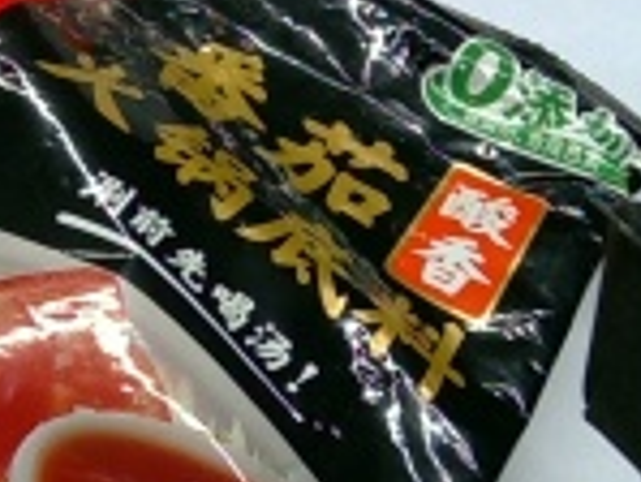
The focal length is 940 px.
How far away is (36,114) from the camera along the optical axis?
0.130m

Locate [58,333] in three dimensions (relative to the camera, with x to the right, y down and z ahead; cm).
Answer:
(-3.2, 1.1, 11.1)

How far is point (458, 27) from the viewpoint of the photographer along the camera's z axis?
0.596 ft

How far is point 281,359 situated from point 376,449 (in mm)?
16

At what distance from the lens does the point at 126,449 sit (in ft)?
0.349

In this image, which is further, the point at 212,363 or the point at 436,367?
the point at 436,367

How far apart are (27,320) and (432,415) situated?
0.183 ft

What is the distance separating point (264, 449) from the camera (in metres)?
0.115

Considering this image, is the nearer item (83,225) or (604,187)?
(83,225)

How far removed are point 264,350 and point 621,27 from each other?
17.4 centimetres

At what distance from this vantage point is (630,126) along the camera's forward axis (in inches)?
7.24

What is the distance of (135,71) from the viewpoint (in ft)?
0.488

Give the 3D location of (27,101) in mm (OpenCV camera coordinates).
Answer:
(-42, -20, 131)

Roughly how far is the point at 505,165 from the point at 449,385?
5.0 cm

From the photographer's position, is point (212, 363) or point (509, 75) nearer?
point (212, 363)

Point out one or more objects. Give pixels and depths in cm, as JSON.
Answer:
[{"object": "red pouch", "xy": [62, 200], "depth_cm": 12.3}]

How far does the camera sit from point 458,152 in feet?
0.564

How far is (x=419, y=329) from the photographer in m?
0.144
